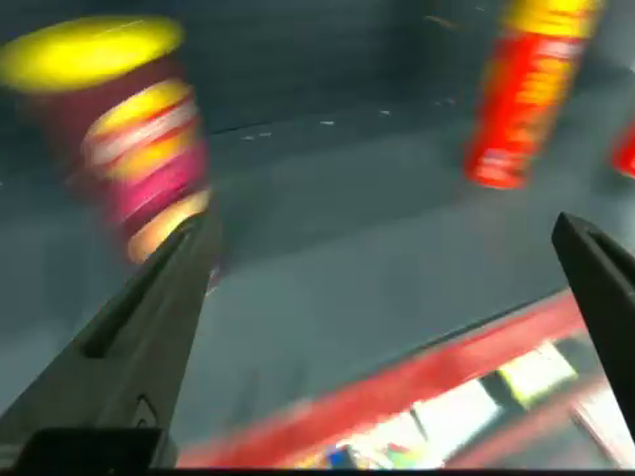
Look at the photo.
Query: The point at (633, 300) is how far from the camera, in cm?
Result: That's 8.4 cm.
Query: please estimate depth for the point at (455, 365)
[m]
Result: Roughly 0.320 m from the viewpoint.
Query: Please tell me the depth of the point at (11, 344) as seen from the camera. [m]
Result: It's 0.341 m away.
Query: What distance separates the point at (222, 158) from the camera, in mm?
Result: Maybe 491 mm.
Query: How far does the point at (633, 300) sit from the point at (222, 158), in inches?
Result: They're about 17.8 in apart.
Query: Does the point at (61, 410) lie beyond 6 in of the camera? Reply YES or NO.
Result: NO
